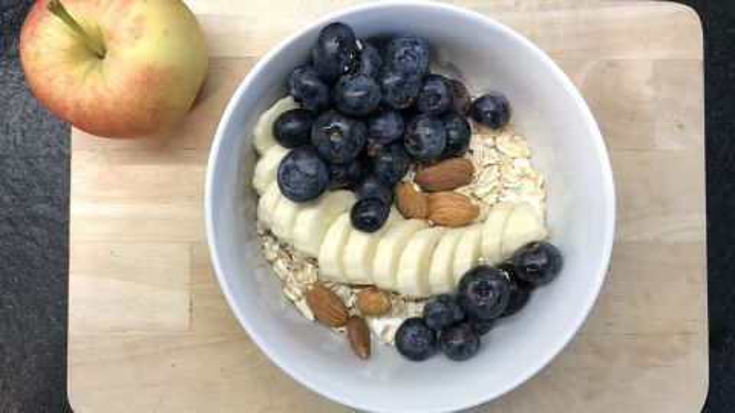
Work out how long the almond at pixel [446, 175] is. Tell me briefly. Looks like 21 mm.
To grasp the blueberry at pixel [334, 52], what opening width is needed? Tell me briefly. Around 21 mm across.
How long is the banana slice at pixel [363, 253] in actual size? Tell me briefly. 30 mm, roughly.
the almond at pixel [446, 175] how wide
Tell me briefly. The almond at pixel [446, 175]: about 11 mm.
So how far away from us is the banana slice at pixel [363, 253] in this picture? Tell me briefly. 408 mm, roughly.
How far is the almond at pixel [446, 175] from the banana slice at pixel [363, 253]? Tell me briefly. About 42 mm.
